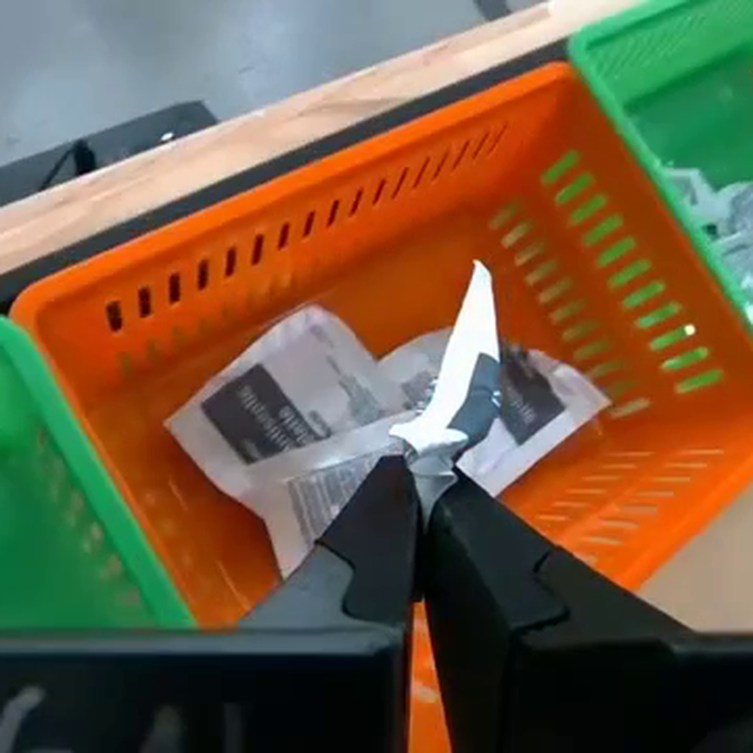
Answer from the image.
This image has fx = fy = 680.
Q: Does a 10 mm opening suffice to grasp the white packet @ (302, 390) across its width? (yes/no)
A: no
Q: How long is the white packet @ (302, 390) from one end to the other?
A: ~55 mm
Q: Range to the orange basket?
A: ~204 mm
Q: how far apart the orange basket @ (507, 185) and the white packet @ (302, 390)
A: ~89 mm
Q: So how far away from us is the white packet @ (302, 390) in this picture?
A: ~179 mm
